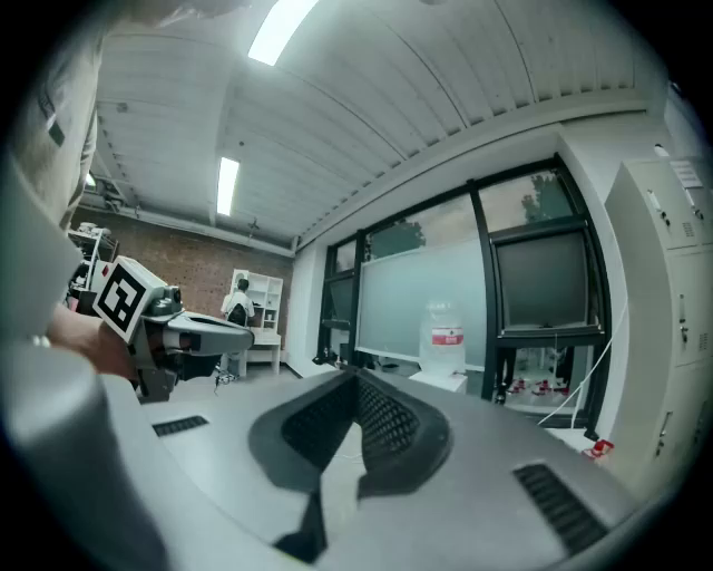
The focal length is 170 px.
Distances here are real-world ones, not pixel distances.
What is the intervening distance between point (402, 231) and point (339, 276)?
1273 mm

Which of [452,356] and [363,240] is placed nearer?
[452,356]

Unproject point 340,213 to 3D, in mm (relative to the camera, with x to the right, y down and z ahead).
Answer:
(-296, -1097, 2402)

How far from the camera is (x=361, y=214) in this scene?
2.242 meters

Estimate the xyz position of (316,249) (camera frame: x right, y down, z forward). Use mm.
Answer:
(-823, -709, 3114)

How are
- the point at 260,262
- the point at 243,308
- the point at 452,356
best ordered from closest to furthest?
the point at 452,356
the point at 243,308
the point at 260,262

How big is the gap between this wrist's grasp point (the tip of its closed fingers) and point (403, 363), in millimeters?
1963

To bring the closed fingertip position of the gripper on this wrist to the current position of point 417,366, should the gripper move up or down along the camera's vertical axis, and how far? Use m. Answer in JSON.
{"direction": "down", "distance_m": 0.815}

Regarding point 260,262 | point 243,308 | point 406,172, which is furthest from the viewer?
point 260,262

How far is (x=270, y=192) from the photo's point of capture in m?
2.109

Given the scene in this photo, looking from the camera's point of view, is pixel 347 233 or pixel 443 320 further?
pixel 347 233

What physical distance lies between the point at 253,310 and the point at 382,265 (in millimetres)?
2232

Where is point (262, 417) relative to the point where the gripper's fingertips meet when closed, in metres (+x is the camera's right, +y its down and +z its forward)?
(-0.028, -0.006, -0.061)

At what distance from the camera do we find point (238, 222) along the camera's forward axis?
2.821 metres

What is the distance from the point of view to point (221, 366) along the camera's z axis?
6.790ft

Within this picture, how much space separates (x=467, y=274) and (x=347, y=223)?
183.3 centimetres

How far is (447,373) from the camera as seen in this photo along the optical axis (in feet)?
2.731

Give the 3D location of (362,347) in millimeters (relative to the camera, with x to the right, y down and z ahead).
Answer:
(37, 844, 2234)

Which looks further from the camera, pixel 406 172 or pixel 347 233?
pixel 347 233

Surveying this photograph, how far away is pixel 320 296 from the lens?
10.053 ft

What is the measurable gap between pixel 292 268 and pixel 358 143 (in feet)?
10.009

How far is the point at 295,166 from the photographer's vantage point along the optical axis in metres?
1.702

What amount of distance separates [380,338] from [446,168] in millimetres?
2008

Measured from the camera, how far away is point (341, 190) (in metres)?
2.137

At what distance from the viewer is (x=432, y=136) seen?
1259mm

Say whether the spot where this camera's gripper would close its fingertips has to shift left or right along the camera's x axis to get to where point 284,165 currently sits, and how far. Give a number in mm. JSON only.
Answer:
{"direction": "left", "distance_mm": 901}

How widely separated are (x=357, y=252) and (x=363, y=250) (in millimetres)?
110
